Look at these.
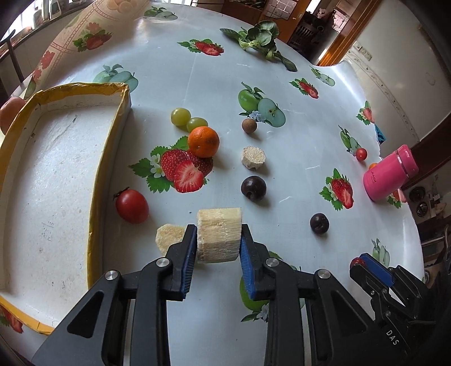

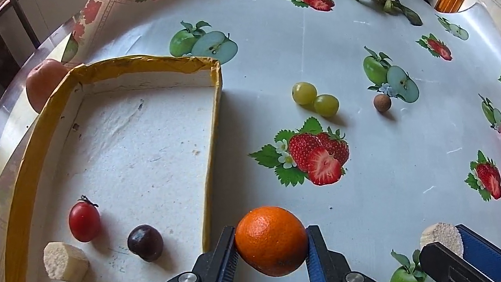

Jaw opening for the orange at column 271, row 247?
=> 35 mm
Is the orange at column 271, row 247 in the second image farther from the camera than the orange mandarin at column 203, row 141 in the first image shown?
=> no
